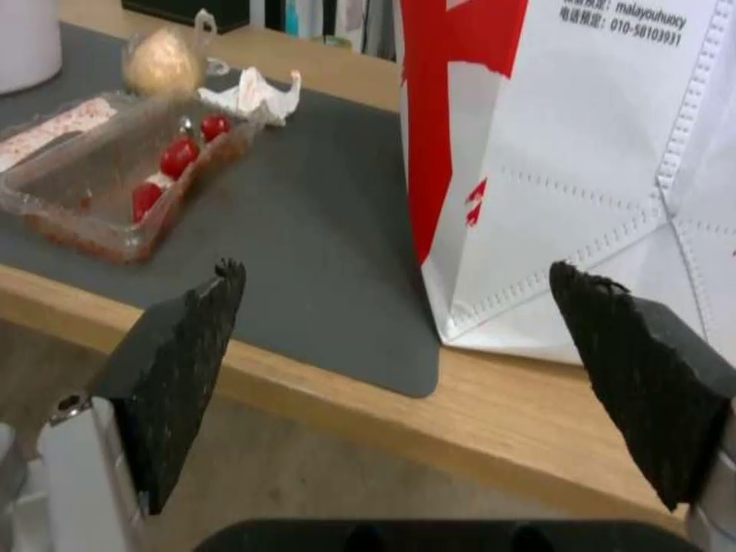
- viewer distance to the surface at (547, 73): 0.187 m.
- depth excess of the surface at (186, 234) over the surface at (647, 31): 0.113 m.
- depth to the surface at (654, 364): 0.083 m.
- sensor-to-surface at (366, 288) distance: 0.279 m.
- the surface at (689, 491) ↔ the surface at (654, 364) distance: 0.020 m.
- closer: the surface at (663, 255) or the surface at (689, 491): The surface at (689, 491).
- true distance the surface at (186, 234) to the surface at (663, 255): 0.318 m.
